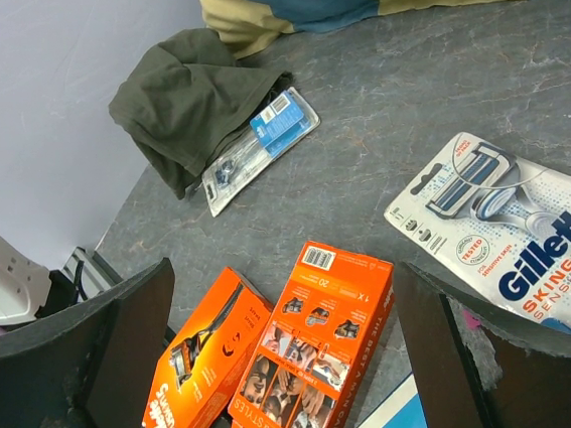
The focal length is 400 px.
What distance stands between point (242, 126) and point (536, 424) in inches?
22.03

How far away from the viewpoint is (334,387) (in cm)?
30.2

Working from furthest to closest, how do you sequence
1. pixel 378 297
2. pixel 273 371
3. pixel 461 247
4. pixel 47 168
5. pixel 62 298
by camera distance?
pixel 47 168 > pixel 62 298 > pixel 273 371 > pixel 378 297 > pixel 461 247

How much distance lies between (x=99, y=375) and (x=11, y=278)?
40.6 cm

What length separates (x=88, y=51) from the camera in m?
0.73

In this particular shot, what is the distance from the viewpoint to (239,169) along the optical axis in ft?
1.82

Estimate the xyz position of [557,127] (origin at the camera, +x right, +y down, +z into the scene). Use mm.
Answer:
(221, -70, 315)

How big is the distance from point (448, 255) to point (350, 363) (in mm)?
112

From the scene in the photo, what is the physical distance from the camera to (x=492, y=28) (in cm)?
40.3

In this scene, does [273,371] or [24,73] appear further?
[24,73]

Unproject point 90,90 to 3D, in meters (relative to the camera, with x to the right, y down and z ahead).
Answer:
(-0.374, -0.238, 0.751)

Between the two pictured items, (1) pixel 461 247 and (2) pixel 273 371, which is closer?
(1) pixel 461 247

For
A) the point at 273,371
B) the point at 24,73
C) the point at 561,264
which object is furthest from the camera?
the point at 24,73

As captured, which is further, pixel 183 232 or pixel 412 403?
pixel 183 232

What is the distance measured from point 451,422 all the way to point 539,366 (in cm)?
4.4

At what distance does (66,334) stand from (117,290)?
0.103 feet

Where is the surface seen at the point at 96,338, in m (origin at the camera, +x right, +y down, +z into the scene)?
(-0.043, 0.029, 0.089)

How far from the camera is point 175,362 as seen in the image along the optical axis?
1.410ft

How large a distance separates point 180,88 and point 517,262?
48.7cm

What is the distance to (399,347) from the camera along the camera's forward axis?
31.1cm

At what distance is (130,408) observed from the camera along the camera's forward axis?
0.11 metres

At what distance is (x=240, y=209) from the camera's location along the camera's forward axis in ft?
1.72

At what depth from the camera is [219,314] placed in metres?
0.42
